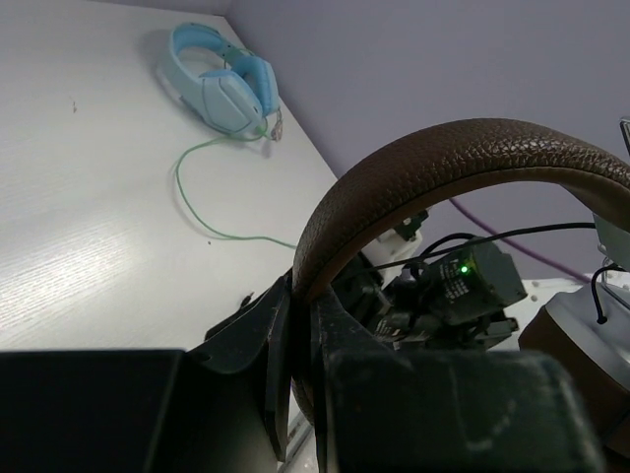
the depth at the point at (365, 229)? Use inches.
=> It's 4.2 inches away.
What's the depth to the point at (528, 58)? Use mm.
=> Roughly 621 millimetres.
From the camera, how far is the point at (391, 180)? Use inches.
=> It's about 4.1 inches away.
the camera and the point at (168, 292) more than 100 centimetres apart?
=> no
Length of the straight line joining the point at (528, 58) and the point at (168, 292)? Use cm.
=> That's roughly 65.5 centimetres.
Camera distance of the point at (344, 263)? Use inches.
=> About 4.5 inches from the camera.
